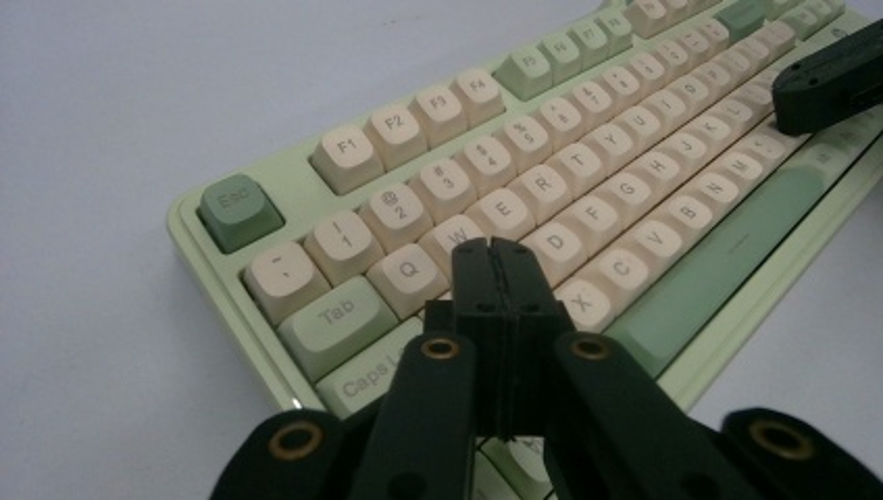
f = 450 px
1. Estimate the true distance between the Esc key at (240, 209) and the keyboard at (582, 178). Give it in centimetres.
Roughly 11 centimetres.
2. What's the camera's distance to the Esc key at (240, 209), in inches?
I'd say 5 inches.
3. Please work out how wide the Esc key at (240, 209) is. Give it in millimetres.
roughly 19 millimetres
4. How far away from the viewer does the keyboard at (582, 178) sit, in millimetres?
Estimated at 156 millimetres.
